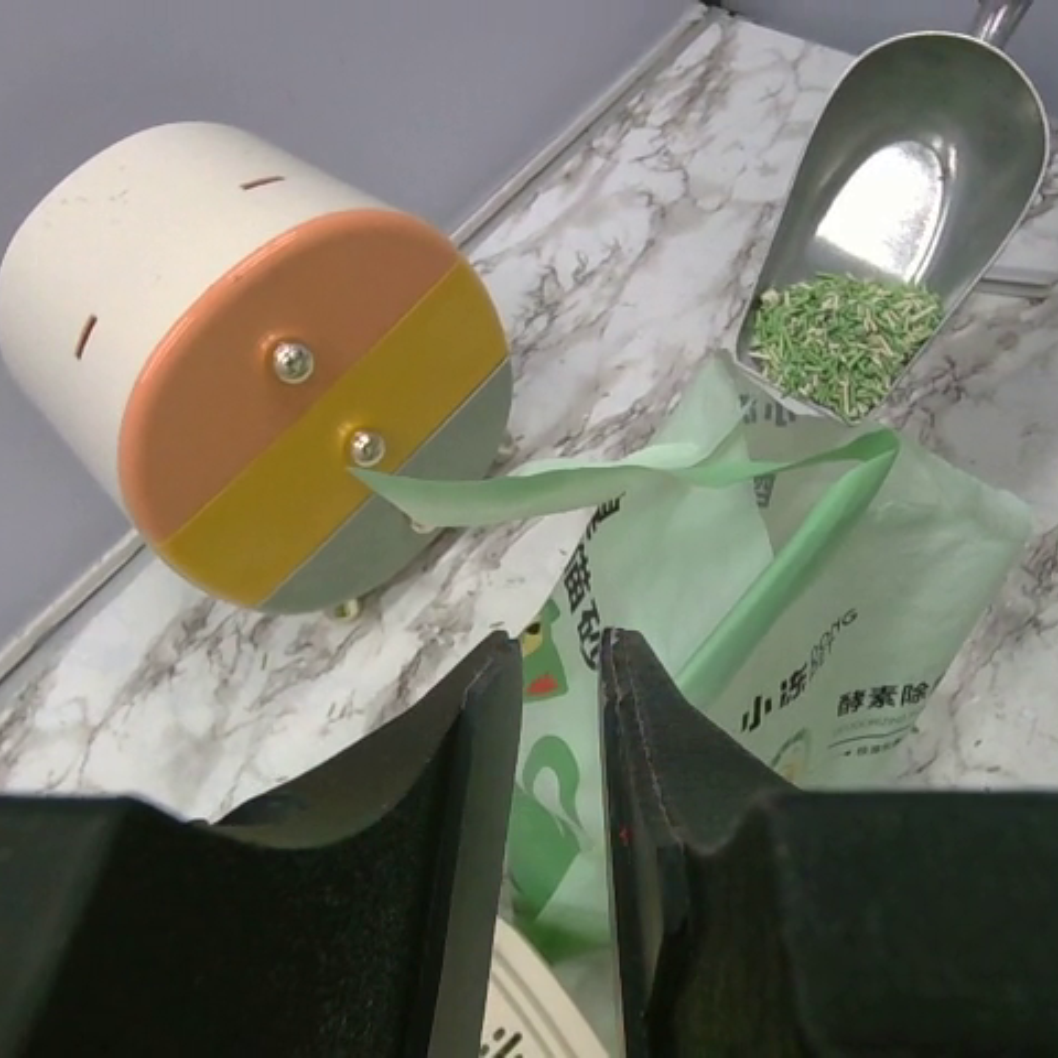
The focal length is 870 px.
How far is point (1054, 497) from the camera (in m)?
0.515
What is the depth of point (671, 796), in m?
0.077
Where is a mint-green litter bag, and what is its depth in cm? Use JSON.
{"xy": [858, 640], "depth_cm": 31.4}
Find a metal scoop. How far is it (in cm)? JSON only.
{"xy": [891, 210], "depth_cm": 32.8}
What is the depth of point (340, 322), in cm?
43.4
